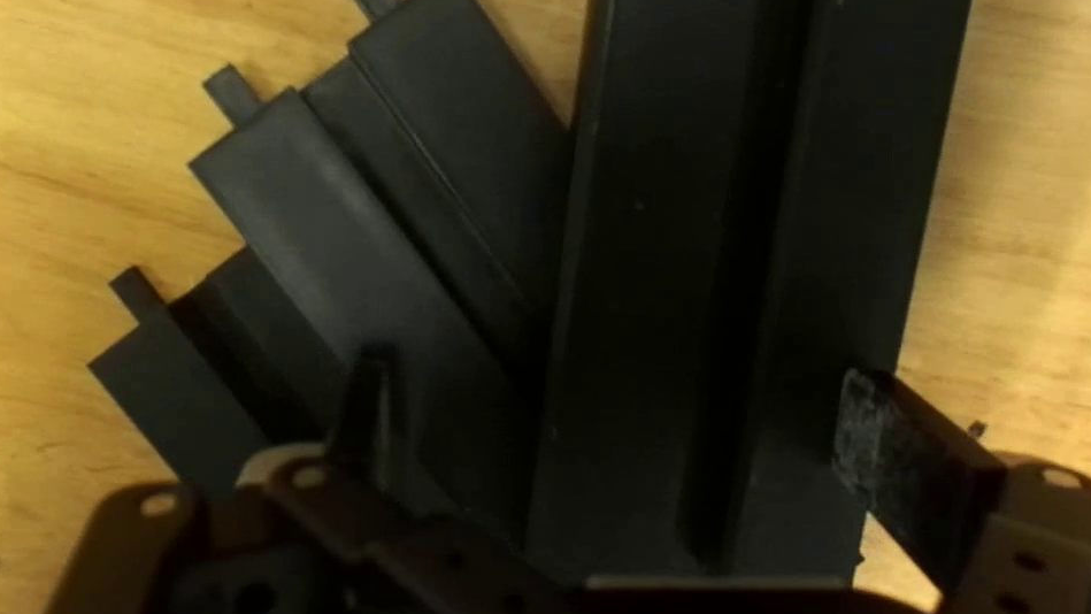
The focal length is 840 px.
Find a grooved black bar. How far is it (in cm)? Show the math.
Location: (276, 171)
Opposite edges: (341, 361), (441, 286)
Apparent size = sqrt((441 - 341)^2 + (361 - 286)^2) = 125 px
Physical size: about 2.7 cm
Depth = focal length * physical size / apparent size = 840 * 2.7 / 125 = 18.1 cm
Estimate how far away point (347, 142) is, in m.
0.179
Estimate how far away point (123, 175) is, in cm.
19.7
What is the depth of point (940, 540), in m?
0.127
